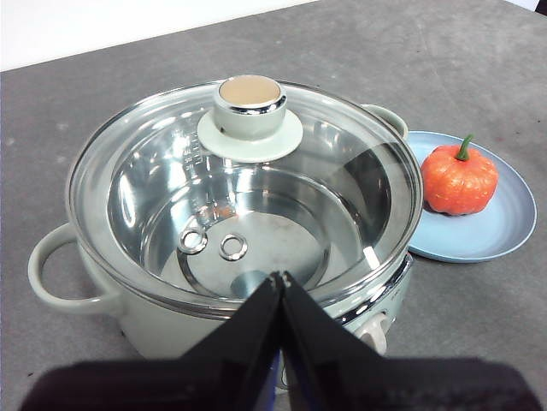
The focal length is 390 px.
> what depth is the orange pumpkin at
0.395 m
